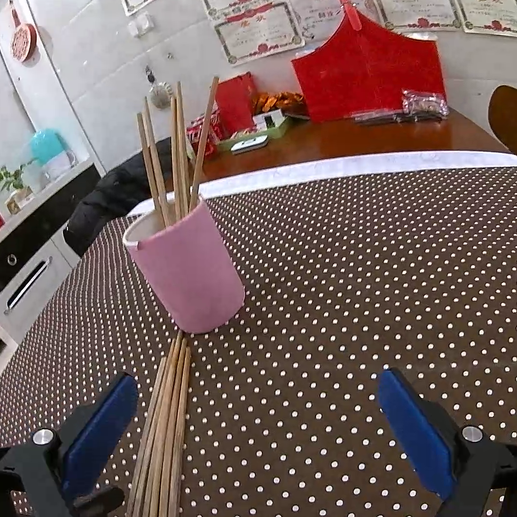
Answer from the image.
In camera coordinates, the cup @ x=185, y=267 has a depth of 0.239 metres.
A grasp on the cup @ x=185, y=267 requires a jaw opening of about 0.076 metres.
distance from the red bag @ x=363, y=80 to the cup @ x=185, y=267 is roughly 0.725 metres
